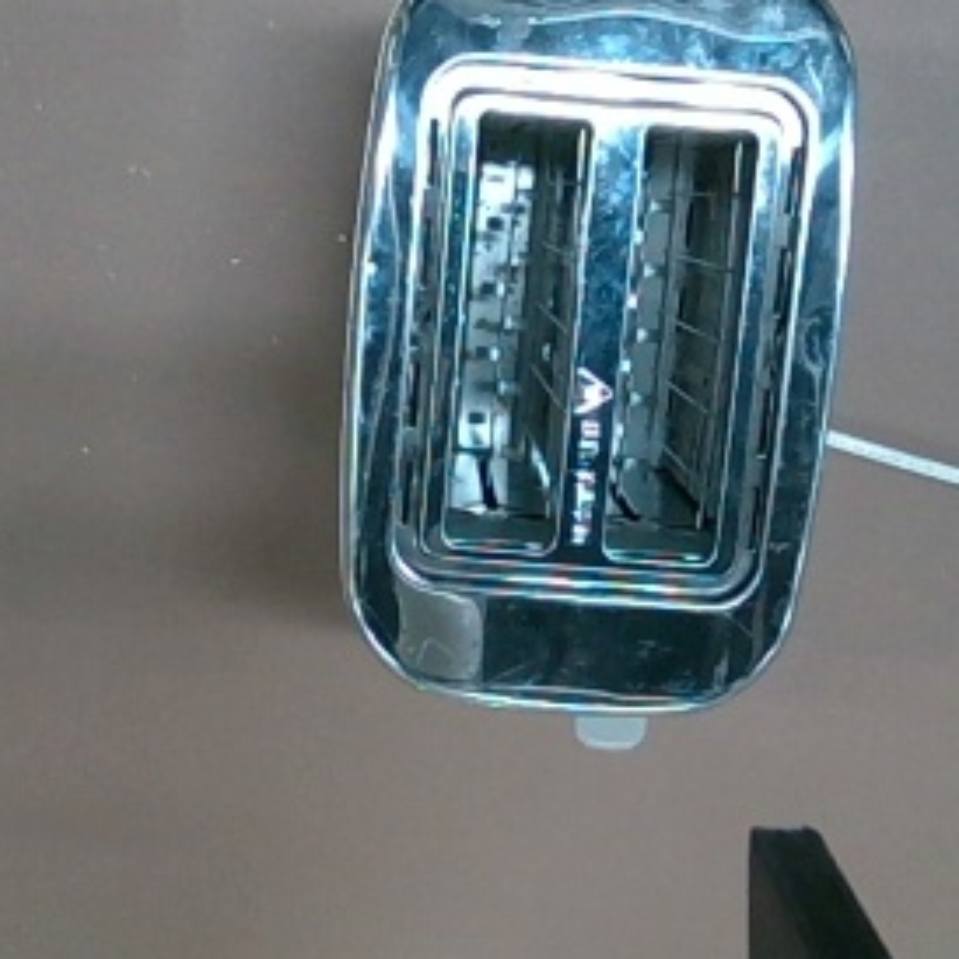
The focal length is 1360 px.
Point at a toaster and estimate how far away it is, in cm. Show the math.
Position in the image: (603, 362)
Edge pixels: (351, 303), (839, 343)
Apparent size = sqrt((839 - 351)^2 + (343 - 303)^2) = 490 px
True size ≈ 15.7 cm
Distance from the camera = focal length * true size / apparent size = 1360 * 15.7 / 490 = 43.6 cm
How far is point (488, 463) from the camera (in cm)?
55.8
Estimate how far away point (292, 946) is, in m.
0.646
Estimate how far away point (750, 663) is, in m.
0.441
